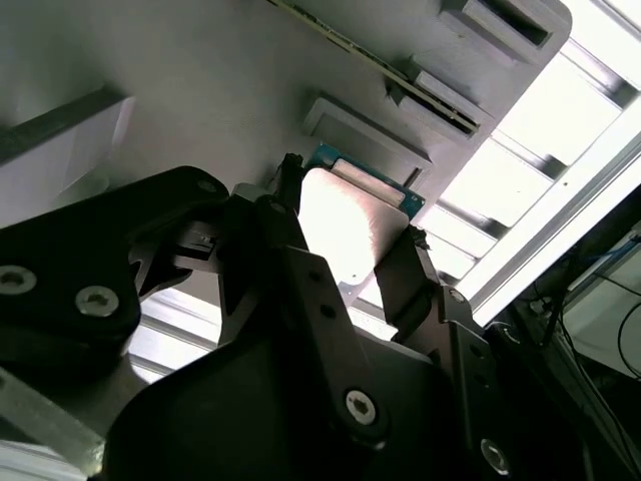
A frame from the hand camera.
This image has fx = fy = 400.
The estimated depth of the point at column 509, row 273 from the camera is 22.3 cm.
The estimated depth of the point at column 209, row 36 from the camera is 15.6 cm.
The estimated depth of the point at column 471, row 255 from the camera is 21.9 cm.
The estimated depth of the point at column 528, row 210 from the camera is 20.2 cm.
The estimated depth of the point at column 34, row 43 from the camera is 15.9 cm.
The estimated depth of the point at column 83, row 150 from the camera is 15.0 cm.
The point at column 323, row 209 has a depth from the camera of 14.1 cm.
